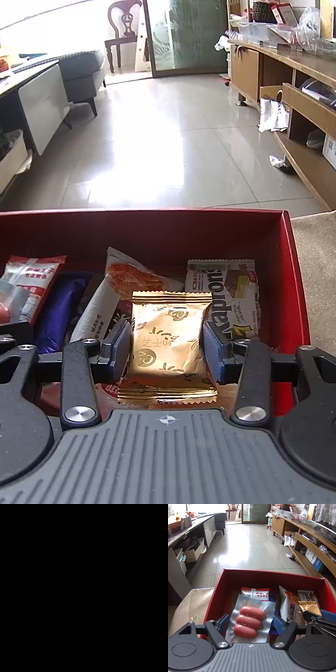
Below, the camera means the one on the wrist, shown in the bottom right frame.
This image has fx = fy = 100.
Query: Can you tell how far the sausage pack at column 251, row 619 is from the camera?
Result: Around 5.3 in
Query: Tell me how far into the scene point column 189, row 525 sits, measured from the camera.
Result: Around 18.6 in
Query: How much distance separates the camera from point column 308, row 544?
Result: Around 22.5 in
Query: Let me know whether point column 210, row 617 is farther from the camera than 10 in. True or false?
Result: False
